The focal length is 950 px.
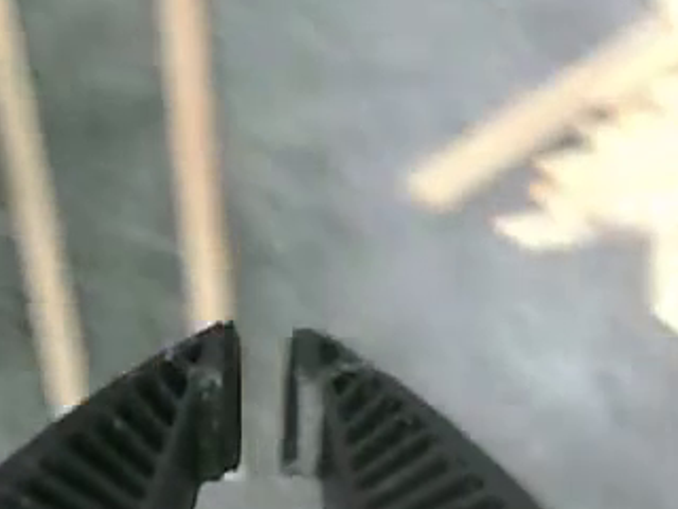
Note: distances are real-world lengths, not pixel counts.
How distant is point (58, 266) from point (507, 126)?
0.098m

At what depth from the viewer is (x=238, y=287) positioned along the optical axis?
0.193 metres

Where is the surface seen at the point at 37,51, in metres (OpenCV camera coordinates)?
(-0.061, -0.041, 0.190)

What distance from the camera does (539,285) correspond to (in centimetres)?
20.3

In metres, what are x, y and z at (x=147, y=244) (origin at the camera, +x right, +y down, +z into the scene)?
(-0.038, -0.002, 0.190)

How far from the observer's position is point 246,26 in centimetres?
19.6

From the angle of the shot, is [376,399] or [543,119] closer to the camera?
[376,399]

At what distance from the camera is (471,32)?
205mm

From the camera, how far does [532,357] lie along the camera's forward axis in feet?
0.655

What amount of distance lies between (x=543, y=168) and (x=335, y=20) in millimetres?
55

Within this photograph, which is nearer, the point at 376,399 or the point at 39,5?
the point at 376,399

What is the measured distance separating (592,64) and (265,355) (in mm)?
96

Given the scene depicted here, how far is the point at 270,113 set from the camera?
19.7 centimetres

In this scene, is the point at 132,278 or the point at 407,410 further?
the point at 132,278

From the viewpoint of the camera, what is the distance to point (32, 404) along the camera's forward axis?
181 mm

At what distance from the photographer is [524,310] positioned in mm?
201

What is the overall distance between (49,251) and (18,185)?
14mm

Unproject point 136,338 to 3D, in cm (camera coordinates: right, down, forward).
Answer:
(-4.0, 1.6, 18.7)

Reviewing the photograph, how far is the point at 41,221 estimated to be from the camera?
0.188 m

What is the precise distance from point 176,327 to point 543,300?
0.250 feet

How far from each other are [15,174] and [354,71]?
7.2cm
